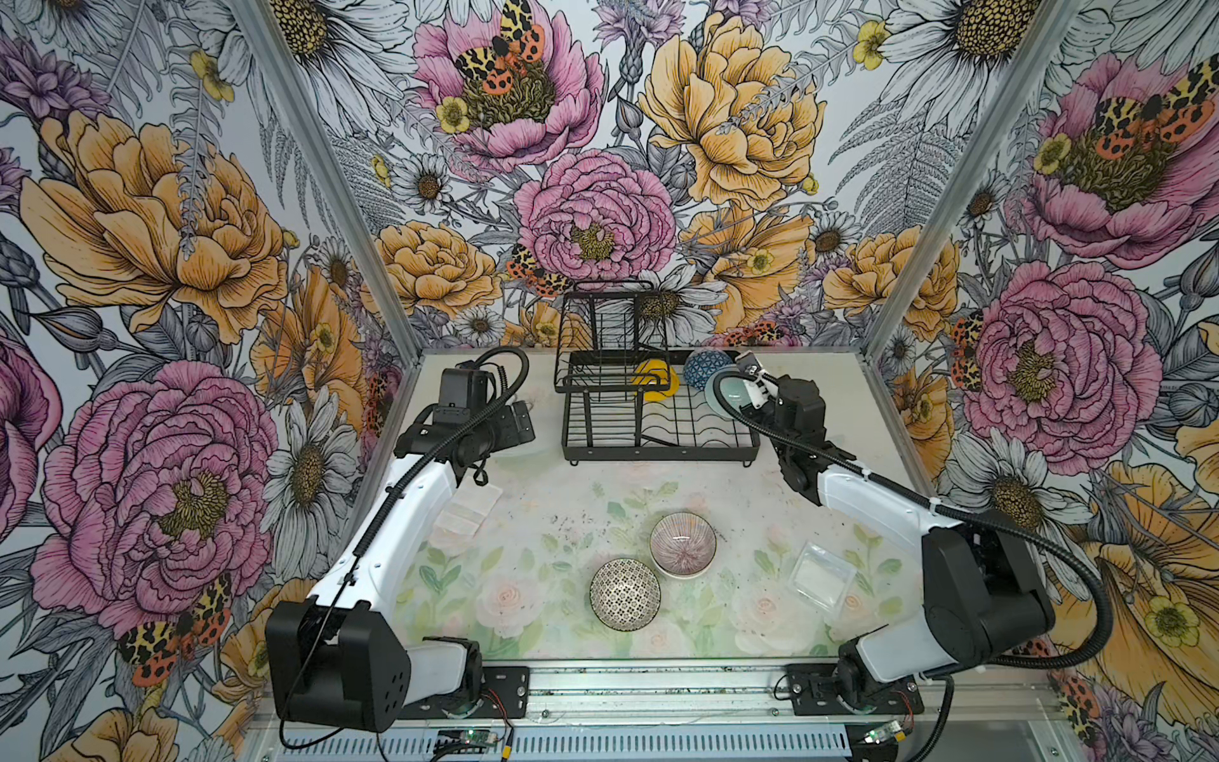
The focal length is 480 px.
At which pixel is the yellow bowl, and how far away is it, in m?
(654, 372), 0.838 m
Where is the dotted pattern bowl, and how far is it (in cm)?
(626, 594), 84.5 cm
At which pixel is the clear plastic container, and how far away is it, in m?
(820, 578), 0.874 m
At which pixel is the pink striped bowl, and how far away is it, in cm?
(684, 544), 87.7 cm
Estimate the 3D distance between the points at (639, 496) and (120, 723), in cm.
75.5
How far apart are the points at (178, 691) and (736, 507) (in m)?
0.88
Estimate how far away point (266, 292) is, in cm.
76.7
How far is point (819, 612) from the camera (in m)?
0.83
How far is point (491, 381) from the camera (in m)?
0.67
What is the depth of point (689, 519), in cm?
87.3
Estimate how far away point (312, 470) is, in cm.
87.8
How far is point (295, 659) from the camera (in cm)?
40.4
